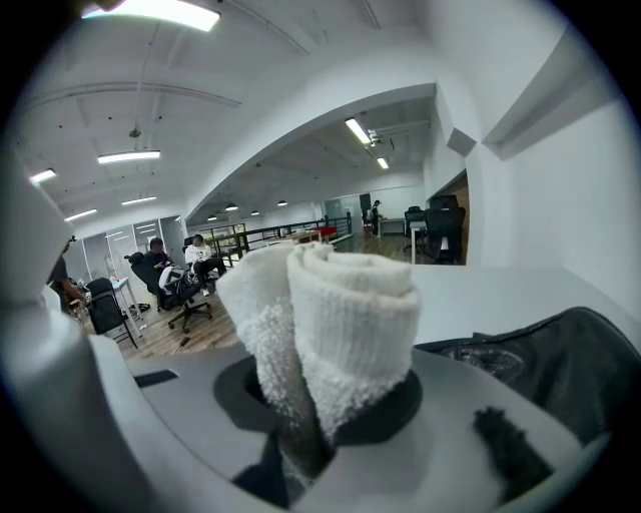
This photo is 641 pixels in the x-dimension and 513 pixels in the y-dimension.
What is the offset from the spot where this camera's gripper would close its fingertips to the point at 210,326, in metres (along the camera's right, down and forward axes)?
(-1.363, 0.783, 1.400)

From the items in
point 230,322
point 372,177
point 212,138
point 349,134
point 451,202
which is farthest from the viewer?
point 372,177

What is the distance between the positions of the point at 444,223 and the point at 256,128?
114.23 inches

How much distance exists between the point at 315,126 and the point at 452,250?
224.3 cm

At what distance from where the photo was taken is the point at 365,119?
2.525 m

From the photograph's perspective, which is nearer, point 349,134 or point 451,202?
point 451,202

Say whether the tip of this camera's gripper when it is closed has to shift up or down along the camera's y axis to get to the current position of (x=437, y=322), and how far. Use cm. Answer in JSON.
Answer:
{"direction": "down", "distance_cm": 7.1}

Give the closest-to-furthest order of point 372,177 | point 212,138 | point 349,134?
point 212,138 → point 349,134 → point 372,177

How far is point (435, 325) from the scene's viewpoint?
0.232m

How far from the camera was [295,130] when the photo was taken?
148.6 cm

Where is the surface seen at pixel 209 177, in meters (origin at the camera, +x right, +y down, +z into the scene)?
(-2.708, -1.926, 2.870)

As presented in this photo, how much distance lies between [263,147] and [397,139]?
11.827ft

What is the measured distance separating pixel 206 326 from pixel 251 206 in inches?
178.54

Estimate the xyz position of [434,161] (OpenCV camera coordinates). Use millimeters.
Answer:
(2483, -2145, 2566)

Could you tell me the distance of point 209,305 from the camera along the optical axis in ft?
6.454

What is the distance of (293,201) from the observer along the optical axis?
498.6 centimetres

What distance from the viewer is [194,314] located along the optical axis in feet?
5.822

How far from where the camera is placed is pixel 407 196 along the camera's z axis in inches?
186.86

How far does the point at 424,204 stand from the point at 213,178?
6318 mm

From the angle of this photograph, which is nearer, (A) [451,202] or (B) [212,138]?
(A) [451,202]

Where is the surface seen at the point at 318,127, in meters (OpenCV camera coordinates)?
(-0.044, -1.565, 1.479)

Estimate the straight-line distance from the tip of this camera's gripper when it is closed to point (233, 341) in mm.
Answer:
1652

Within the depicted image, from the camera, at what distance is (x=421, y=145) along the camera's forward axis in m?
3.311

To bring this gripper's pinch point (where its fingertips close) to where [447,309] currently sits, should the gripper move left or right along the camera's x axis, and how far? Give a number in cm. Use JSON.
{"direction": "right", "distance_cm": 27.7}

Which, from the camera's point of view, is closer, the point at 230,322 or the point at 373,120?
the point at 230,322

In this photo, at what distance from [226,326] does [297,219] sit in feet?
12.987

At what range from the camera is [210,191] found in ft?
9.670
